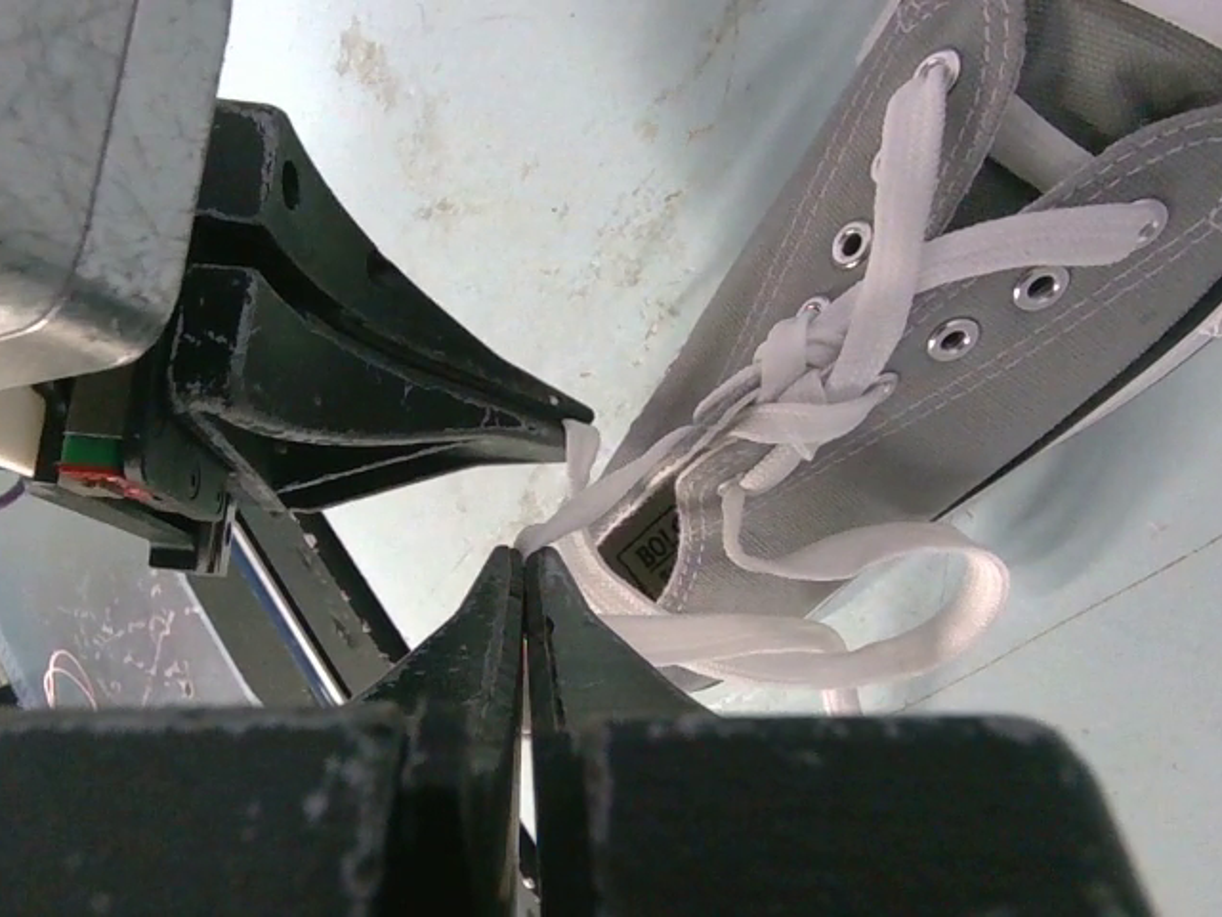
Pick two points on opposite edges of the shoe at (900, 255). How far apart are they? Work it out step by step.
True size ≈ 7.9 cm
Edges: (800, 166), (1087, 421)
Apparent size = √((1087 - 800)² + (421 - 166)²) = 384 px
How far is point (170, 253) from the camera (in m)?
0.072
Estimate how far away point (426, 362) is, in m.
0.170
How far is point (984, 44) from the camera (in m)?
0.143
